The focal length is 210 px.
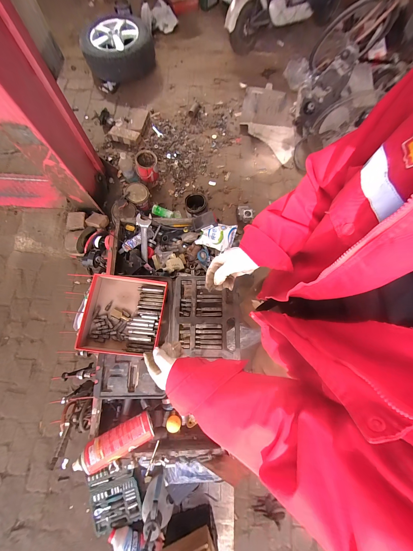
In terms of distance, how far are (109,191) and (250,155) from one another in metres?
1.093

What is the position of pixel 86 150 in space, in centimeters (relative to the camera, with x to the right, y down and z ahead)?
(-65.6, -68.6, 113.2)

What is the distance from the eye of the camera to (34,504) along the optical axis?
1.056 m

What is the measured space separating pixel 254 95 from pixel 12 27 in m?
1.515

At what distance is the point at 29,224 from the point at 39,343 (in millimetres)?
749

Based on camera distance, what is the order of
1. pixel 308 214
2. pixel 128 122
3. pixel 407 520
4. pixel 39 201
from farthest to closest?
pixel 128 122 > pixel 39 201 > pixel 308 214 > pixel 407 520

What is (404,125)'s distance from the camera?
0.195m

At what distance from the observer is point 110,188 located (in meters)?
1.393

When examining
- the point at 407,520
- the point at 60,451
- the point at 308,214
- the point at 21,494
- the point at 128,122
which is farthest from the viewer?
the point at 128,122

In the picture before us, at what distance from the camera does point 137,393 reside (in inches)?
21.77

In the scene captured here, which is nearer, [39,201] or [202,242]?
[202,242]

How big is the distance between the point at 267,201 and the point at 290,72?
130.5cm

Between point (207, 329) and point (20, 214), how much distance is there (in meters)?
1.515

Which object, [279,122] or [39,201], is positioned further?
[279,122]

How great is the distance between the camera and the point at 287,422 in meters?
0.296

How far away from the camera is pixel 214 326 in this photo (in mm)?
591

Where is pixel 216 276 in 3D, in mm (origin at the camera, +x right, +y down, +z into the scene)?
(23, 2, 459)

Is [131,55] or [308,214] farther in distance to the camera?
[131,55]

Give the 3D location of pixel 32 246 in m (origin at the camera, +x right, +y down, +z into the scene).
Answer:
(-1.112, -0.183, 1.319)

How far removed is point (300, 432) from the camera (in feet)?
0.915

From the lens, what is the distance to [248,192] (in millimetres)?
1554

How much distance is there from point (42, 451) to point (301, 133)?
2742mm

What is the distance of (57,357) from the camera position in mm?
1230
